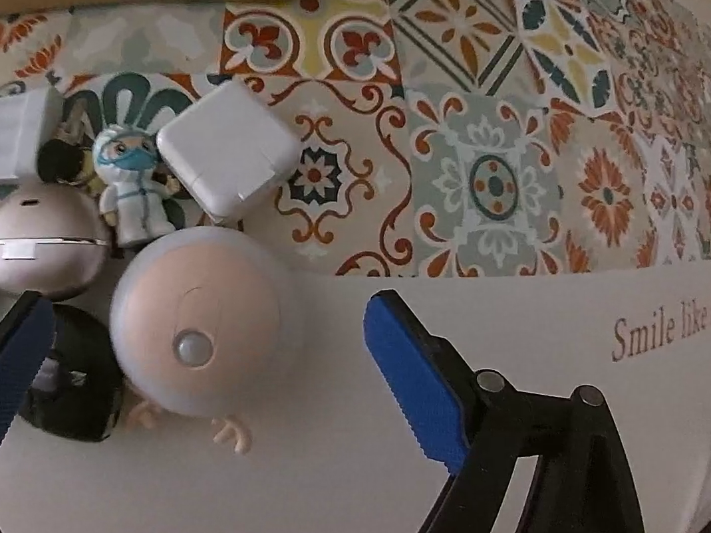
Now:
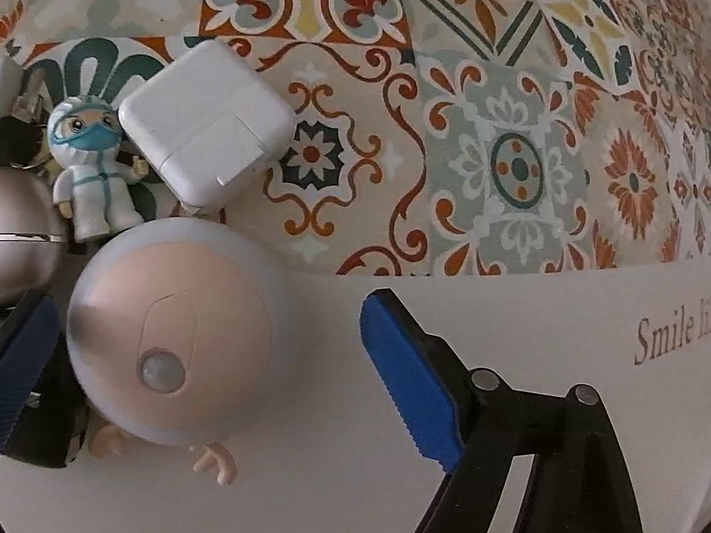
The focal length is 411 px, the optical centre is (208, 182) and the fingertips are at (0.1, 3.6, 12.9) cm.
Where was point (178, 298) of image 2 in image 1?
[205, 290]
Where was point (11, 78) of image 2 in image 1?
[55, 105]
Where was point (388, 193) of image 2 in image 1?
[378, 207]
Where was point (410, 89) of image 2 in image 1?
[398, 119]
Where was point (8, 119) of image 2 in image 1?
[55, 141]
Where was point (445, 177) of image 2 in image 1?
[429, 193]
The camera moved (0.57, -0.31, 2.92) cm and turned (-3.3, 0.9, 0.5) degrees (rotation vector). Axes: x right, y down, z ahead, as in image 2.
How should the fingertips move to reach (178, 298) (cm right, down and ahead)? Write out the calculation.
Same point in image 1: (205, 290)
Lens distortion: small
With the camera's turn undone = (205, 290) rotated by (3.3, -0.9, -0.5) degrees = (199, 265)
Shift in y = 265 - 298 = -33 px
Pixels from centre = 265 - 182 = 83 px
Depth = (focal length * move down - pixels from centre * move ahead) / shift = (411 * (-0.31) - 83 * 2.92) / (-33) = (-127.41 - 242.36) / (-33) = -369.77 / (-33) = 11.2 cm
Right of the camera = (x - centre x) * depth / focal length = (178 - 208) * 11.2 / 411 = -0.8 cm
Down from the camera = (y - centre y) * depth / focal length = (298 - 182) * 11.2 / 411 = 3.2 cm
From the fingertips = (right, down, depth) - fingertips = (-0.8, 3.2, 11.2) - (0.1, 3.6, 12.9) = (-0.9, -0.4, -1.7) cm
If I closed now, would that point be between the fingertips? yes
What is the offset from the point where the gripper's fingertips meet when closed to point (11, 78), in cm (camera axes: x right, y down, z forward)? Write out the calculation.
Same point in image 1: (55, 105)
Lens distortion: too large to triangulate
Estimated depth ~ 16.0 cm
Right of the camera ~ -8.6 cm
Down from the camera ~ -4.5 cm
From the fingertips = (right, down, depth) - fingertips = (-8.6, -4.5, 16.0) - (0.1, 3.6, 12.9) = (-8.7, -8.1, 3.1) cm
If I closed now, would that point be between the fingertips? no
